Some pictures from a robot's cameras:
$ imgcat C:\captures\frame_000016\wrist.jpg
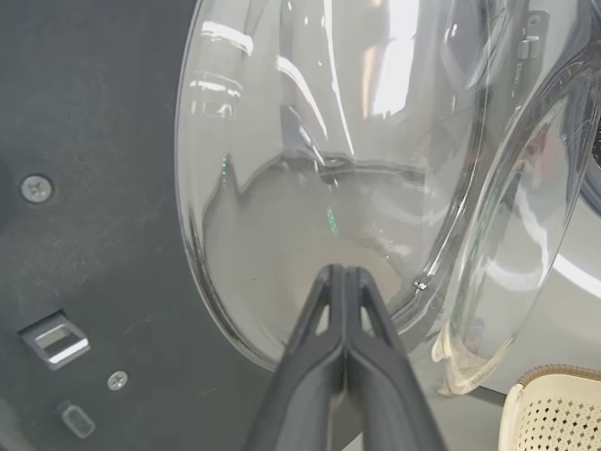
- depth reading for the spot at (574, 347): 471 millimeters.
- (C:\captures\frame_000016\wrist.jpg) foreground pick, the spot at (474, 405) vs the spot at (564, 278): The spot at (564, 278).
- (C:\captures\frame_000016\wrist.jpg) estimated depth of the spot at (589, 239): 422 millimeters.
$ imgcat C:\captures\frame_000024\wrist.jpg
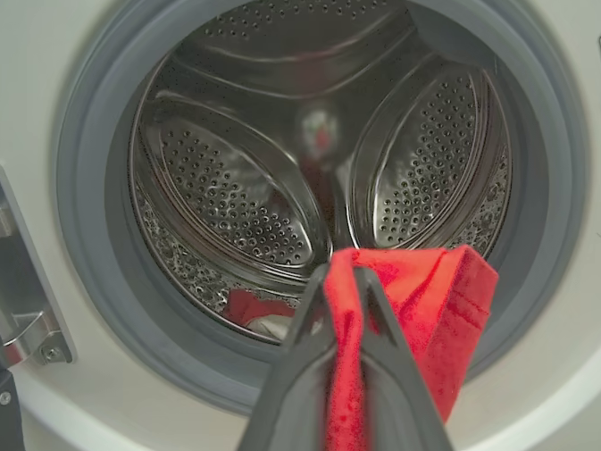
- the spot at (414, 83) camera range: 489 millimeters.
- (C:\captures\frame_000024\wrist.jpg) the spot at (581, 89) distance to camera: 214 millimeters.
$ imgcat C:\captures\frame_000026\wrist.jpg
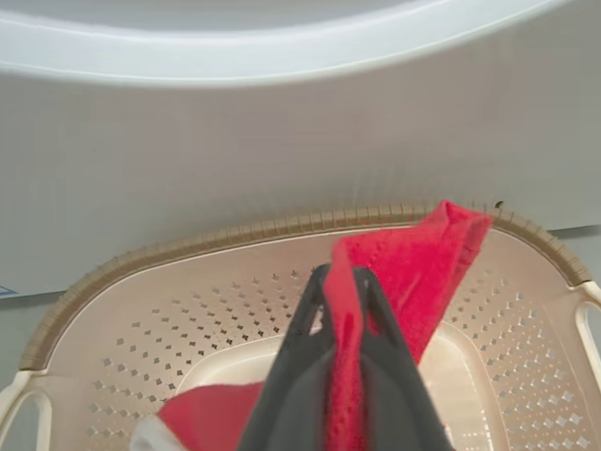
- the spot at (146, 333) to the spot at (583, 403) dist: 236 millimeters.
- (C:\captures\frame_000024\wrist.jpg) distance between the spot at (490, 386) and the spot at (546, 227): 132 millimeters.
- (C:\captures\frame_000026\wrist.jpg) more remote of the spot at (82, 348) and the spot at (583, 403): The spot at (82, 348).
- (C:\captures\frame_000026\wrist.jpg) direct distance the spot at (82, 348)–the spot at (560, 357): 240 millimeters.
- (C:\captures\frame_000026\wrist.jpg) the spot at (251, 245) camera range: 231 millimeters.
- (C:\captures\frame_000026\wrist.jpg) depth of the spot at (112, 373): 259 millimeters.
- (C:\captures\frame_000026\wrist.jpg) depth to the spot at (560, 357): 200 millimeters.
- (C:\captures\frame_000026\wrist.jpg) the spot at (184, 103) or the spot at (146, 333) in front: The spot at (184, 103).
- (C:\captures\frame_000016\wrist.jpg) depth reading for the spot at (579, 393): 458 millimeters.
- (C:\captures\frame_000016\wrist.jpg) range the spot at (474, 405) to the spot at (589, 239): 286 millimeters.
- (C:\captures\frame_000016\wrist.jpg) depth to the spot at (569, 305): 450 millimeters.
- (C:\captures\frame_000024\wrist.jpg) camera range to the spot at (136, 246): 294 millimeters.
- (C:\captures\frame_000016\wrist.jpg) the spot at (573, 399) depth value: 464 millimeters.
